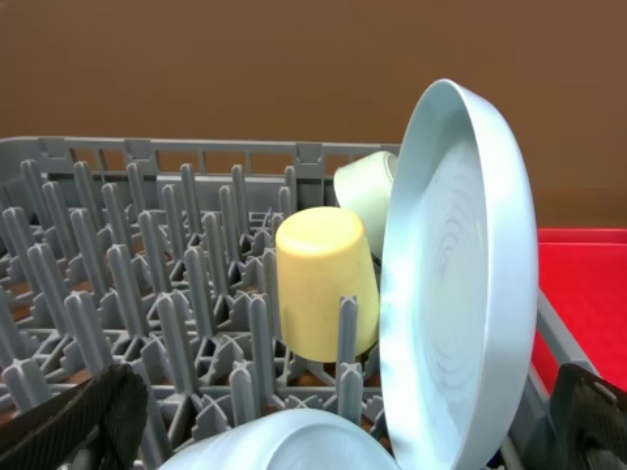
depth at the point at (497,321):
4.9 inches.
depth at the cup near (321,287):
10.0 inches.
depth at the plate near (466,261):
8.3 inches.
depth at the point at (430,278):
10.1 inches.
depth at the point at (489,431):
5.3 inches.
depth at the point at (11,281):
16.2 inches.
